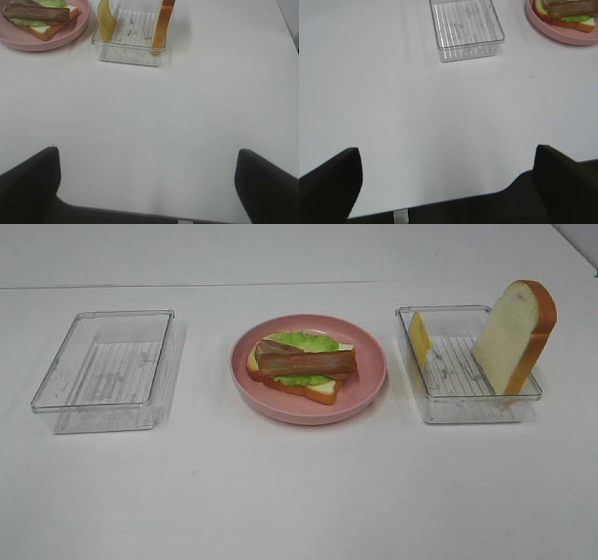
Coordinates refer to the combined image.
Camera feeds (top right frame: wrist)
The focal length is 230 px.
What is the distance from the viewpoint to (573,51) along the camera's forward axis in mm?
495

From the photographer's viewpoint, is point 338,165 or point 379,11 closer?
point 338,165

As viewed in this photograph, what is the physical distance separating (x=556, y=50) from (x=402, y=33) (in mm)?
337

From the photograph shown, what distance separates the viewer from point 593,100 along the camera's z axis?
1.447ft

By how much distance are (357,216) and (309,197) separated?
314 millimetres

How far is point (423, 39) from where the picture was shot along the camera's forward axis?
0.51 m

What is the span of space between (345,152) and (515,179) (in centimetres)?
32.7

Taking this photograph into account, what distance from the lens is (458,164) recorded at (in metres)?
0.38

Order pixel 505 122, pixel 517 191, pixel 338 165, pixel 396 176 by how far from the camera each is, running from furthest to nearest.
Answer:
pixel 517 191 > pixel 505 122 > pixel 396 176 > pixel 338 165

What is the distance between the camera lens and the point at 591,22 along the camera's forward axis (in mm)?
501

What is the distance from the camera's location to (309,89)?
44.7 cm

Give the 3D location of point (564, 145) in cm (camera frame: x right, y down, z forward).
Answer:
(20.1, 7.5, 39.9)

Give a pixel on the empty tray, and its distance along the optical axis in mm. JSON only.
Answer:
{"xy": [466, 28], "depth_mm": 524}

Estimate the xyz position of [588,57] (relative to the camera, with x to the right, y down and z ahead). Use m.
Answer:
(0.297, -0.093, 0.489)

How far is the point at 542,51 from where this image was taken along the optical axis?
49.5 centimetres

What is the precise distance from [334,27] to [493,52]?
0.36 metres

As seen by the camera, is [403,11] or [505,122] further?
[403,11]

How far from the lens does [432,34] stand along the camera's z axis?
51.5cm
